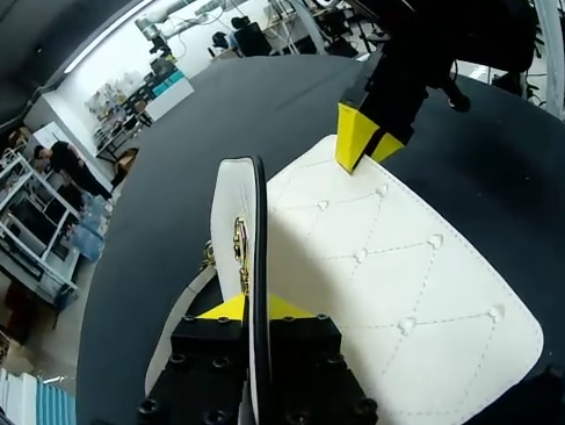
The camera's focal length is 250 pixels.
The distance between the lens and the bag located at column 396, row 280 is 104 millimetres.
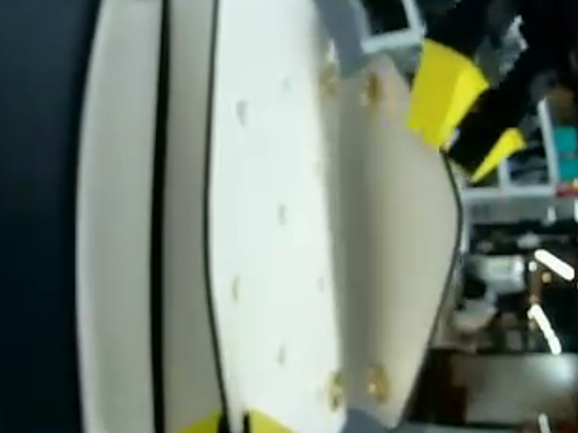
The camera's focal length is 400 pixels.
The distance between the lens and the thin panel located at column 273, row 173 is 124 millimetres.
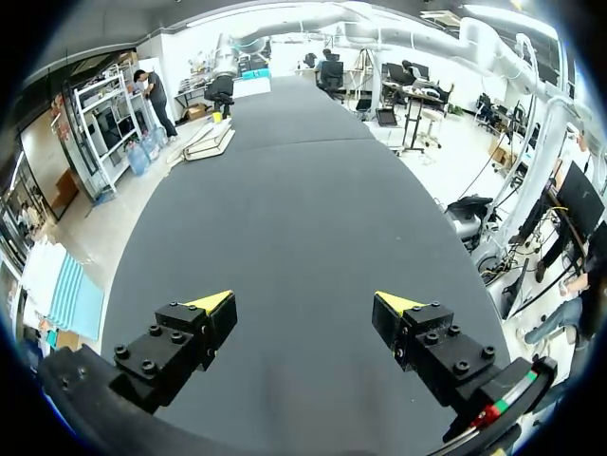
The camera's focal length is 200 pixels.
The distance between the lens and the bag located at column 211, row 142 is 540 millimetres.
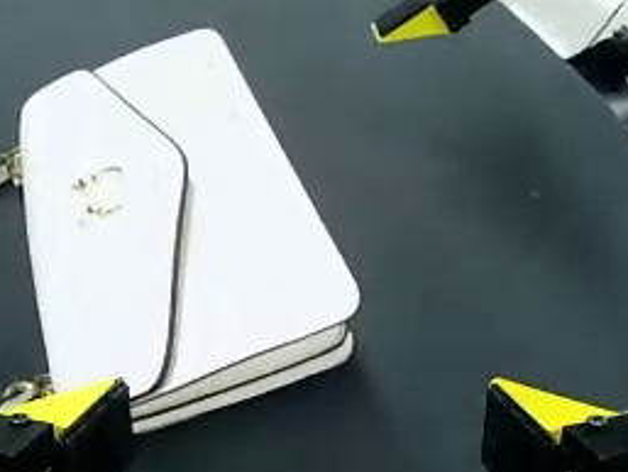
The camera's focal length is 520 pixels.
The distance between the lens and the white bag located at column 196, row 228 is 224 millimetres.
